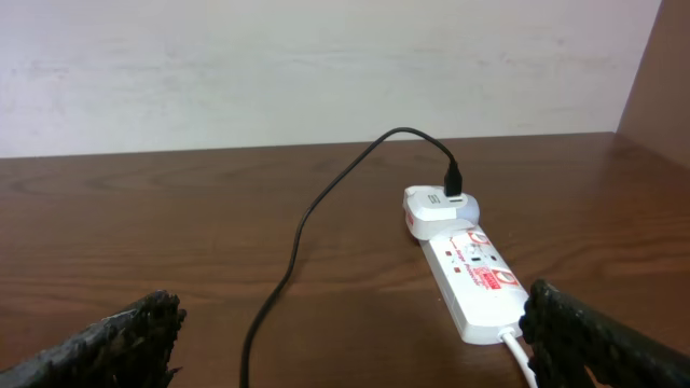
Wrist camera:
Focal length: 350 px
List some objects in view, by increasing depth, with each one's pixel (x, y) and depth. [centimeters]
white power strip: [485, 301], 27.1 cm
black USB cable: [453, 178], 35.0 cm

